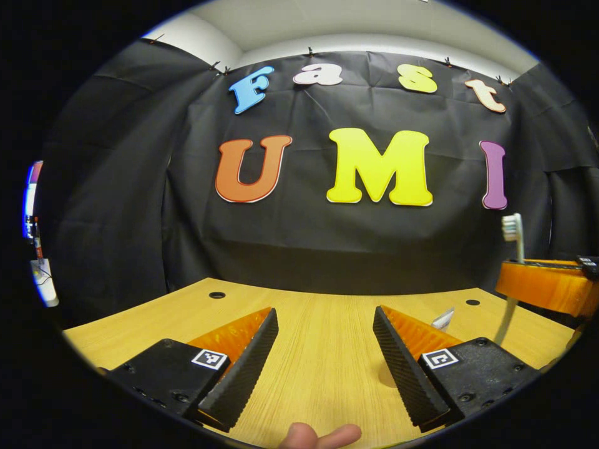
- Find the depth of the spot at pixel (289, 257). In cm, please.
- About 65.4 cm from the camera.
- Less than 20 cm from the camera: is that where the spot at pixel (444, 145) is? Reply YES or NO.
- NO.
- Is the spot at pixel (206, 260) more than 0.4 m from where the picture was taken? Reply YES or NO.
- YES.
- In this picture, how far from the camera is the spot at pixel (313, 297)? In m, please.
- Around 0.614 m.
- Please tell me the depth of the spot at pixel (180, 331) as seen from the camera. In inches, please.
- Roughly 13.3 in.
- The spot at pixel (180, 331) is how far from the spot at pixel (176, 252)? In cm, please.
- It comes to 40.2 cm.
